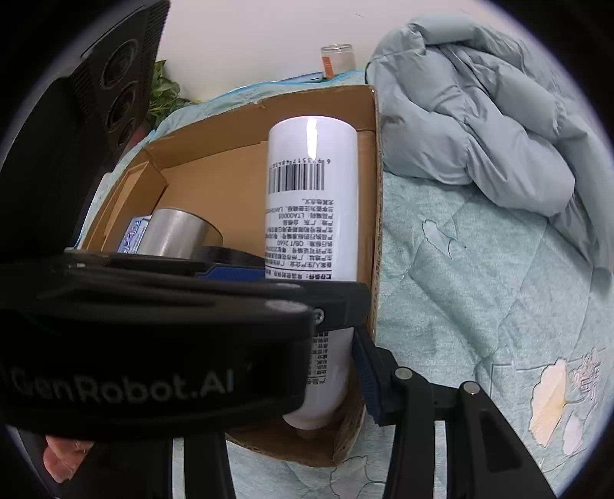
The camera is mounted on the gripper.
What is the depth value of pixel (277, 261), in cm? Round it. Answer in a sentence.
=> From the viewpoint of this photo, pixel (277, 261) is 10 centimeters away.
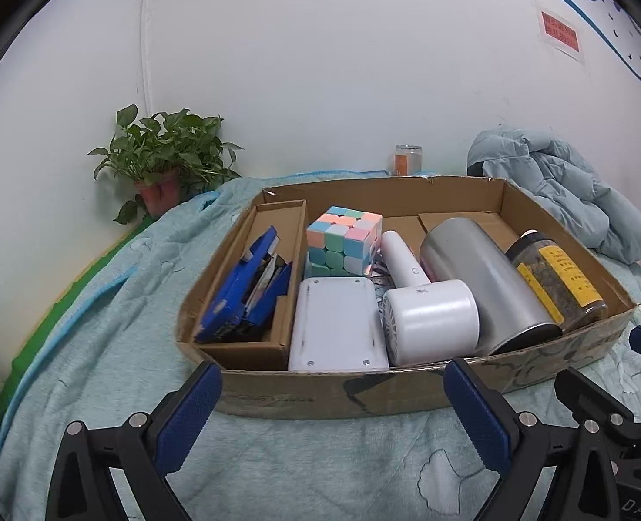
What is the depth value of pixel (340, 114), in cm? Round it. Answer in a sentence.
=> From the viewpoint of this photo, pixel (340, 114) is 78 centimeters away.
